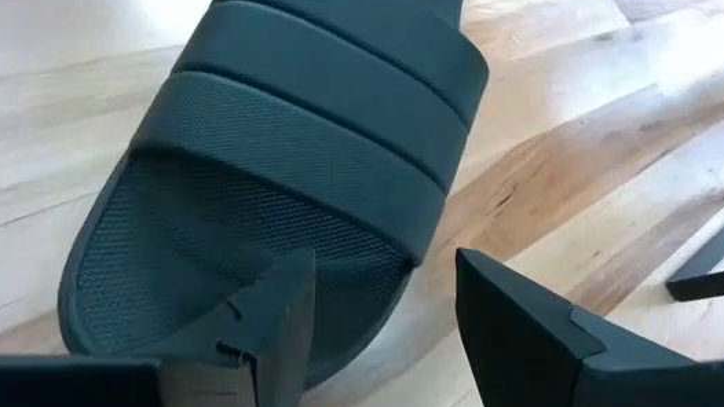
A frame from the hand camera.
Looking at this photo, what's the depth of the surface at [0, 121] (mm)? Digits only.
133
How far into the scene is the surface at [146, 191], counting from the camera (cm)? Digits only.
12.0
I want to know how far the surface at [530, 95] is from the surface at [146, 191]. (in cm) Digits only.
20.3
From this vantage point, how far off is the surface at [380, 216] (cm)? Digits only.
12.5
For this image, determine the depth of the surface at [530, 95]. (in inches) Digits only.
9.6
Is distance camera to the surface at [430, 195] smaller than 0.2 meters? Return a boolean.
True
